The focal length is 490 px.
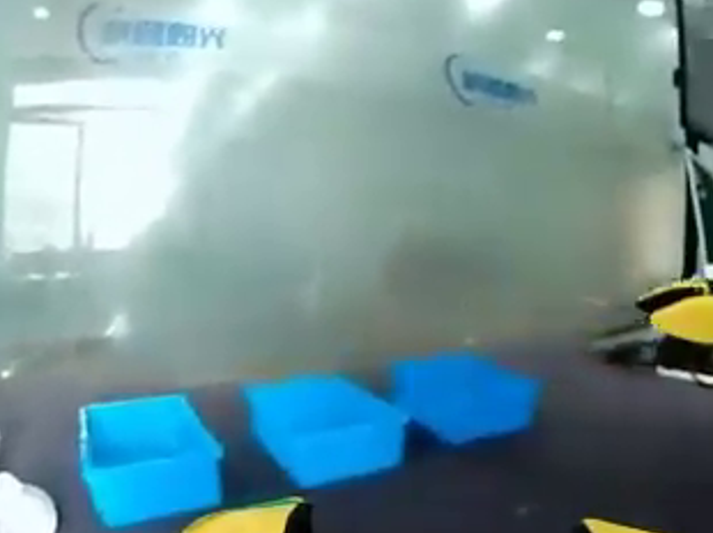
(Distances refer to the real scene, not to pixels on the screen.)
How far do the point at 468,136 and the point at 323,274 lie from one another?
0.373 meters

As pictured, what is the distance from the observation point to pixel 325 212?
77.3 centimetres

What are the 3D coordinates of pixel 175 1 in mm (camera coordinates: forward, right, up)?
(645, -298, 414)

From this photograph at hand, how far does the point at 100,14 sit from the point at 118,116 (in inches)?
6.88

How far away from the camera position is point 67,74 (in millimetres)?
594

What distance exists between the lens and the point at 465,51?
33.60 inches

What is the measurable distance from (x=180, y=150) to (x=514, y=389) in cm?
56.2

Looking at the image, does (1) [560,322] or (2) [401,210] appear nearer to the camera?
(2) [401,210]

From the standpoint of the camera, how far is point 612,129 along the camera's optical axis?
3.401 ft

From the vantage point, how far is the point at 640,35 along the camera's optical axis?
1.071m

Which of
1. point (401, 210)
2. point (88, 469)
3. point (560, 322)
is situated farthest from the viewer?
point (560, 322)

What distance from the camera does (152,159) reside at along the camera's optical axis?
660 millimetres

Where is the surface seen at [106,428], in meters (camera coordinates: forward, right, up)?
(0.441, -0.267, -0.158)

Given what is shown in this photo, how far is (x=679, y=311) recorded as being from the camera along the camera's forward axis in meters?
0.263

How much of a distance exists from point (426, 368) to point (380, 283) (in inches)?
9.03

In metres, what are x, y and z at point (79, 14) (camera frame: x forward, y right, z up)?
(0.587, -0.442, 0.388)

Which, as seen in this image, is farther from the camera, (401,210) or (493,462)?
(401,210)

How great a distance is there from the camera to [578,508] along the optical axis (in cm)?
34.0

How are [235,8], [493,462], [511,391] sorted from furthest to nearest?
[235,8] > [511,391] > [493,462]

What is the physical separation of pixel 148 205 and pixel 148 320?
0.165 m

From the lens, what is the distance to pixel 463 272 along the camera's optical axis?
887 mm

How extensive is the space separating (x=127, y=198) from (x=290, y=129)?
0.270 m

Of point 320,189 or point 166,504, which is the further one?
point 320,189
